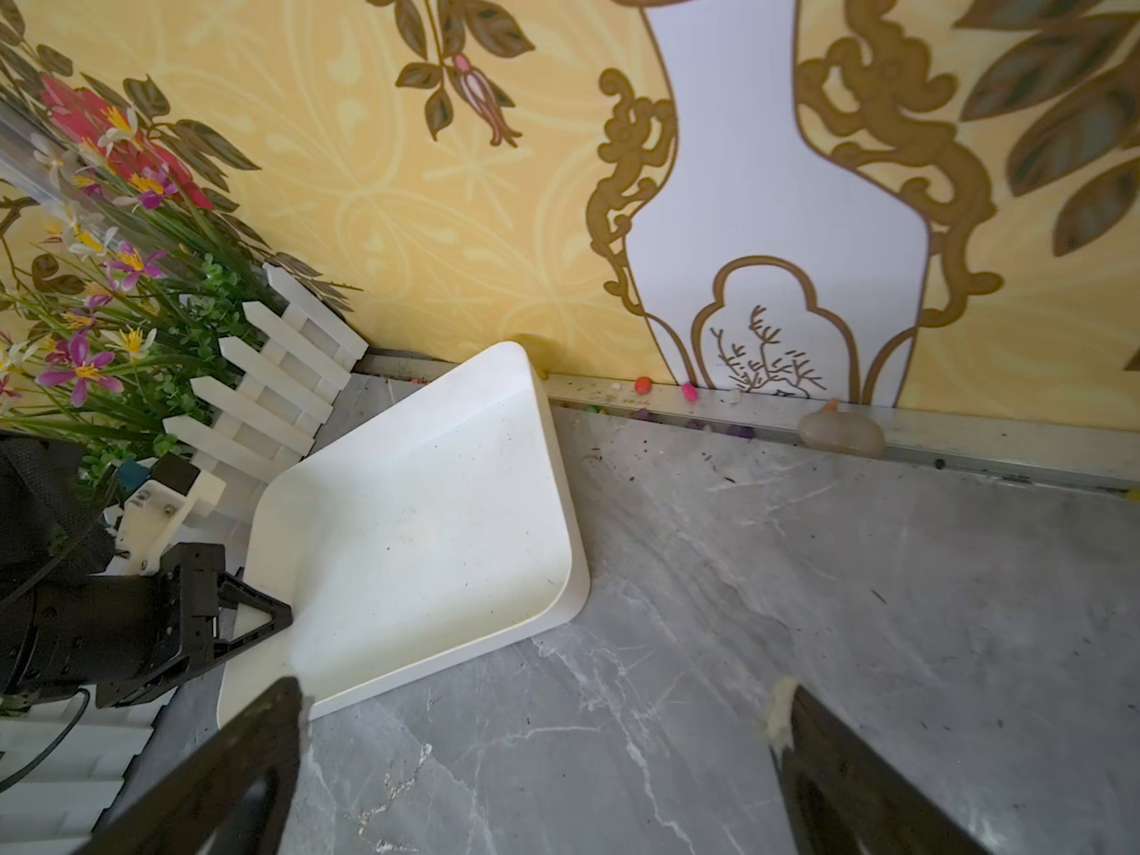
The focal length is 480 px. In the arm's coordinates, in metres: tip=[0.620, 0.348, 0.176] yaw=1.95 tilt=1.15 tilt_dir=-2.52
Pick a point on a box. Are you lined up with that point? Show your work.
Box: pixel (420, 534)
Going straight down, the gripper lands at: (709, 758)
Gap right in the image ≈ -0.178 m
Gap up in the image ≈ 0.135 m
Image right, in the arm's axes = (cos(yaw), sin(yaw)) = (cos(1.95), sin(1.95)) = (-0.370, 0.929)
Image up, in the arm's axes = (-sin(yaw), cos(yaw)) = (-0.929, -0.370)
Move = gap right × image right + gap up × image up = -0.178 × (-0.370, 0.929) + 0.135 × (-0.929, -0.370) = (-0.060, -0.215) m
New position = tip + move = (0.620, 0.348) + (-0.060, -0.215) = (0.560, 0.133) m
Length of the move = √((-0.060)² + (-0.215)²) = 0.223 m
Lined up (within 0.02 m)? 0.223 ≥ 0.02, so no
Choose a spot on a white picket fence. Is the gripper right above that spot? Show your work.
White picket fence: pixel (271, 385)
Going straight down, the gripper lands at: (709, 758)
Gap right in the image ≈ -0.317 m
Gap up in the image ≈ 0.275 m
Image right, in the arm's axes = (cos(yaw), sin(yaw)) = (cos(1.95), sin(1.95)) = (-0.370, 0.929)
Image up, in the arm's axes = (-sin(yaw), cos(yaw)) = (-0.929, -0.370)
Move = gap right × image right + gap up × image up = -0.317 × (-0.370, 0.929) + 0.275 × (-0.929, -0.370) = (-0.138, -0.396) m
New position = tip + move = (0.620, 0.348) + (-0.138, -0.396) = (0.482, -0.048) m
Length of the move = √((-0.138)² + (-0.396)²) = 0.419 m
Lined up (within 0.02 m)? 0.419 ≥ 0.02, so no
